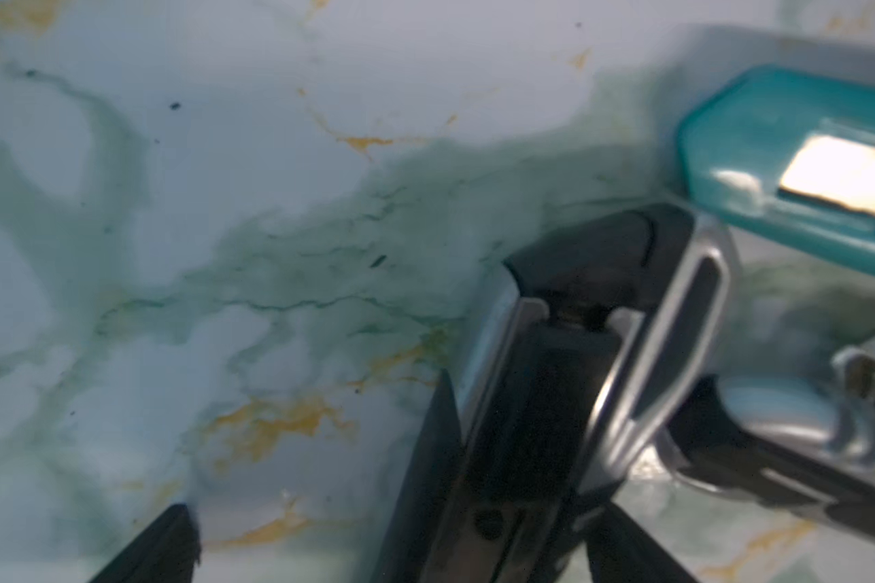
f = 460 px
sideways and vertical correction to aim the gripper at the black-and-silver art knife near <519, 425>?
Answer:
2.2 cm right; 3.5 cm up
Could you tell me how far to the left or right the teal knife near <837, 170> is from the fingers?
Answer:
7.4 cm right
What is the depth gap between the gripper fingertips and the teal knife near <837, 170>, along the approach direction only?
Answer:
~1.1 cm
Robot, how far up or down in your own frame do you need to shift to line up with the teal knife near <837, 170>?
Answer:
6.8 cm up
